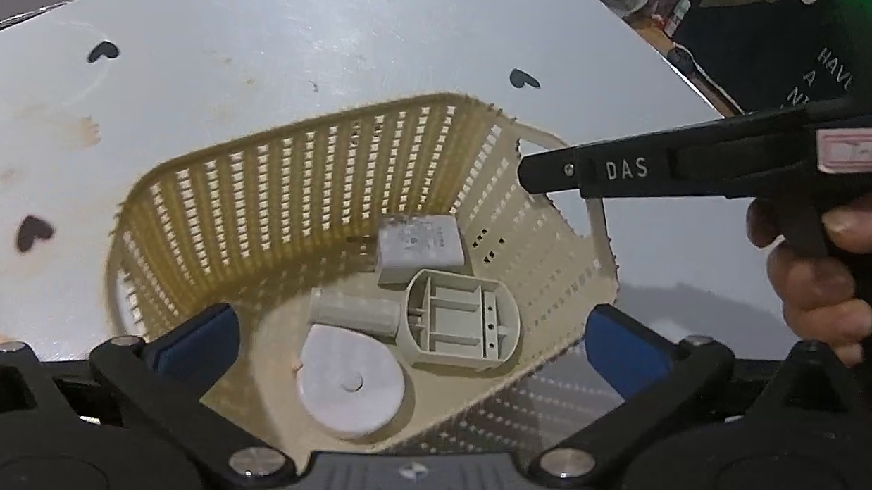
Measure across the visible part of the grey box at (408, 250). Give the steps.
Actual span ~ 4.8 cm
Endpoints: (377, 251), (463, 249)
Span in the image = sqrt((463 - 377)**2 + (251 - 249)**2) = 86 px
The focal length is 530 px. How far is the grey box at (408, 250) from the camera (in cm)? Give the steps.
Distance = focal length * actual span / span in the image = 530 * 4.8 / 86 = 29.6 cm
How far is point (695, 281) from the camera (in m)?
0.345
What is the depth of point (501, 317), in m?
0.285
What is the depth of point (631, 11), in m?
1.612
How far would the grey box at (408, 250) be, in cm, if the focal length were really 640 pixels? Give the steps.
Distance = focal length * actual span / span in the image = 640 * 4.8 / 86 = 35.7 cm
